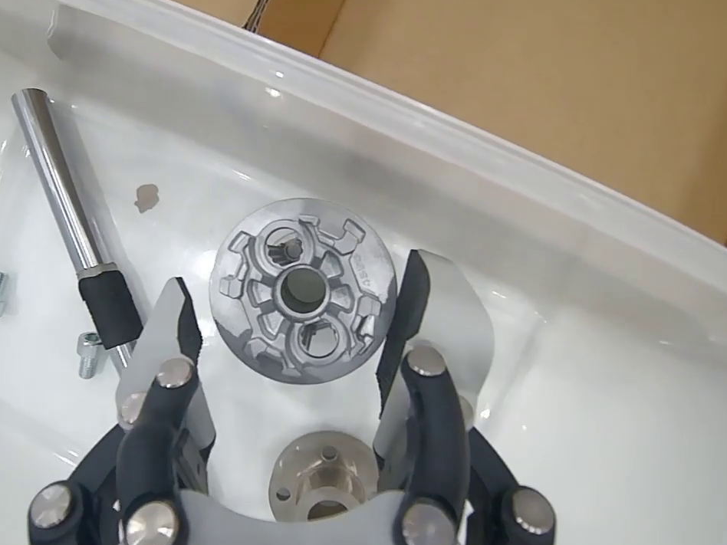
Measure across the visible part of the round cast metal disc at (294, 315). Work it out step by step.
Actual size ~ 5.4 cm
Endpoints: (272, 379), (333, 204)
Size in pixels = sqrt((333 - 272)**2 + (379 - 204)**2) = 185 px
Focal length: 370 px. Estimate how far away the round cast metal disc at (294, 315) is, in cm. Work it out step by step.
Depth = focal length * actual size / size in pixels = 370 * 5.4 / 185 = 10.8 cm
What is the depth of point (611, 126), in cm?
17.0
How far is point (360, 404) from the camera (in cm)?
17.5
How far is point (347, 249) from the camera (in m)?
0.108
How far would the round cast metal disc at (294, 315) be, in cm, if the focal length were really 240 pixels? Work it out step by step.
Depth = focal length * actual size / size in pixels = 240 * 5.4 / 185 = 7.0 cm
